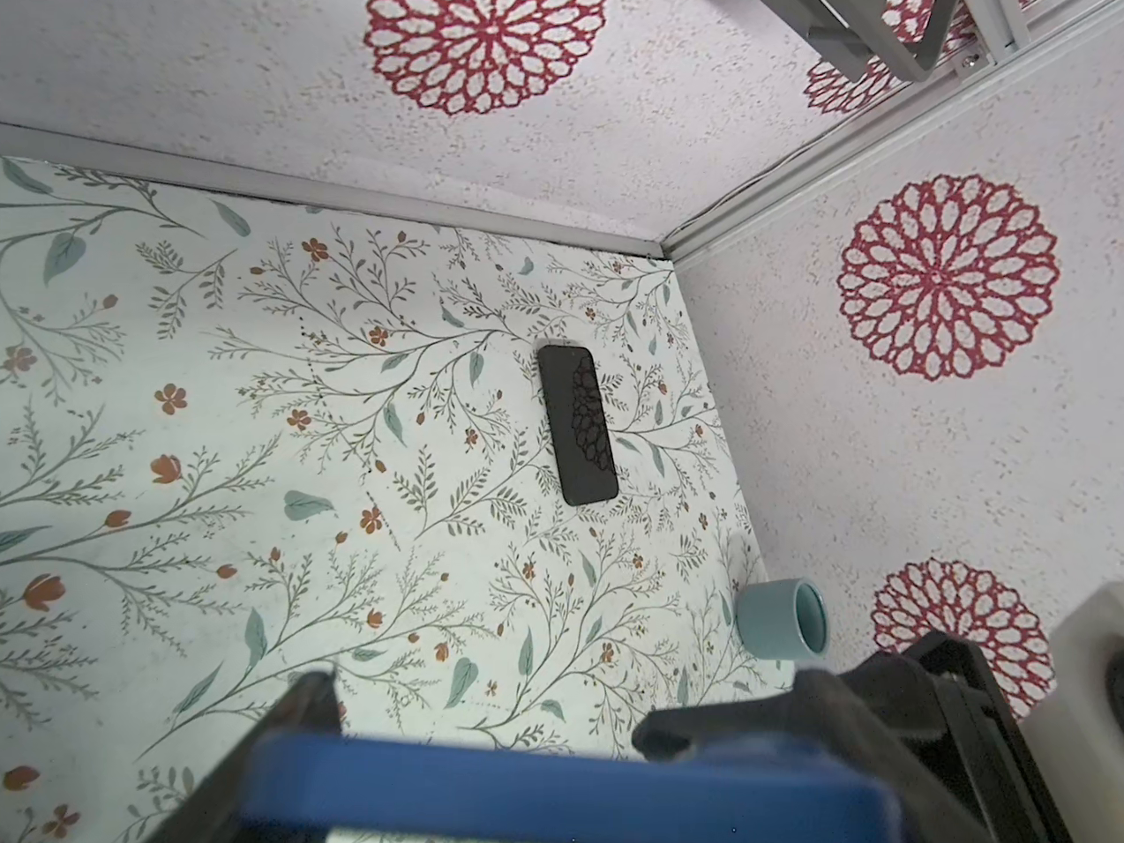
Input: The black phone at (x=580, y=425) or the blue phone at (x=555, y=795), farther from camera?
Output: the black phone
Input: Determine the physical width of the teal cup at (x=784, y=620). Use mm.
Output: 98 mm
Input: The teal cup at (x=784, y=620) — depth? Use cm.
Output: 61.0 cm
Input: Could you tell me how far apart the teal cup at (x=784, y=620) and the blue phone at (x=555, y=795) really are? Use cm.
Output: 63.1 cm
